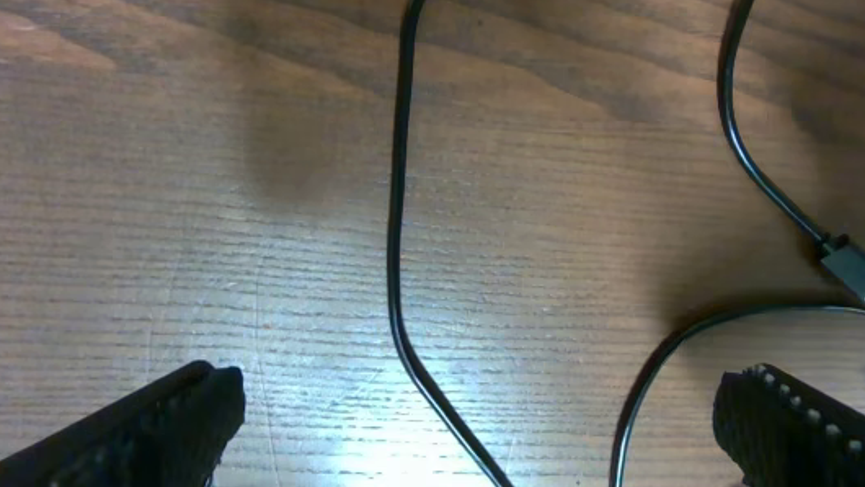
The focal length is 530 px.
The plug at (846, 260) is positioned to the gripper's right.
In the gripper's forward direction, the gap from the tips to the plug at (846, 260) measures 11 cm.
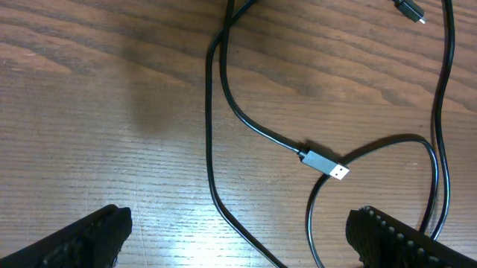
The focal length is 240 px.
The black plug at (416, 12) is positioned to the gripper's right.
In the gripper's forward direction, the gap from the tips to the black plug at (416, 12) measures 15 cm.
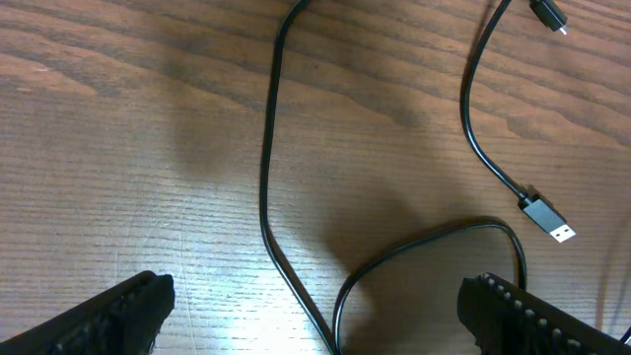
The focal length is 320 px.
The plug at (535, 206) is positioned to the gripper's right.
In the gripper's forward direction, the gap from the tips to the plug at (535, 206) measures 11 cm.
